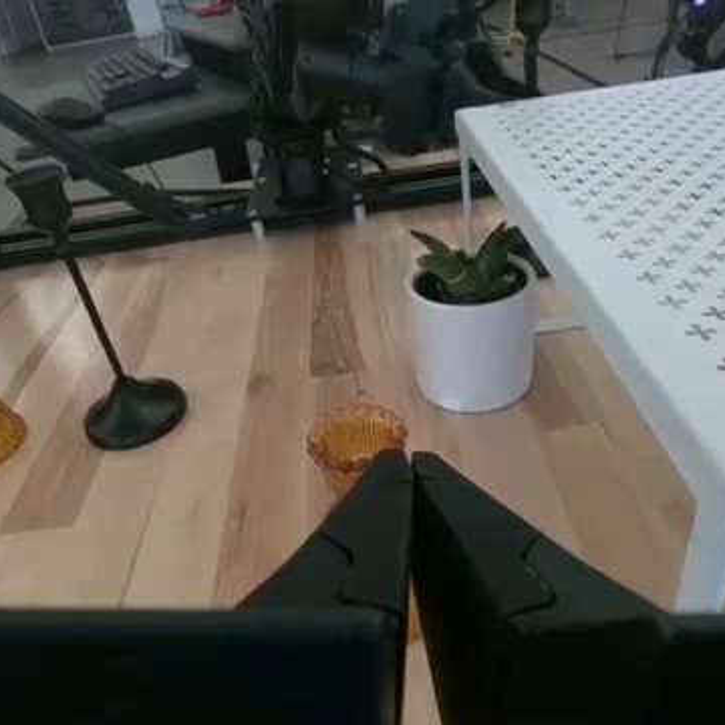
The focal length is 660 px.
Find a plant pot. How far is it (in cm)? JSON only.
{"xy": [474, 339], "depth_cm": 36.4}
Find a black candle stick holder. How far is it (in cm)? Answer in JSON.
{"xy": [133, 415], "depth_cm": 41.6}
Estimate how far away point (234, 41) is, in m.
0.968
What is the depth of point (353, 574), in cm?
6.4
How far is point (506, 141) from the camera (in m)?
0.322
